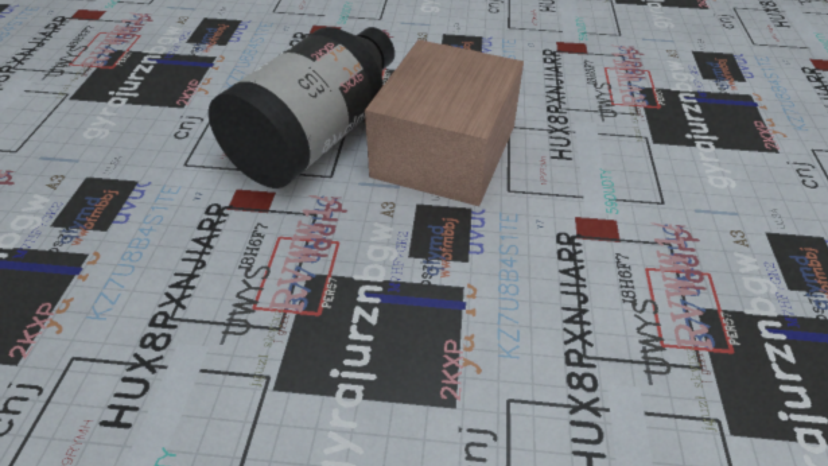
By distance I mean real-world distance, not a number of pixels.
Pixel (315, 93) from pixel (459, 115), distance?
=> Approx. 84 millimeters
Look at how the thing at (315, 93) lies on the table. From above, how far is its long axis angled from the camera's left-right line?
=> Approx. 58°
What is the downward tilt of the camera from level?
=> Approx. 47°
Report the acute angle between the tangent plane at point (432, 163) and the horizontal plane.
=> Approx. 90°
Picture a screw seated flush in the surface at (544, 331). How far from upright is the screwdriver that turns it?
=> Approx. 0°
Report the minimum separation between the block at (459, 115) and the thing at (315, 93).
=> Approx. 11 millimeters
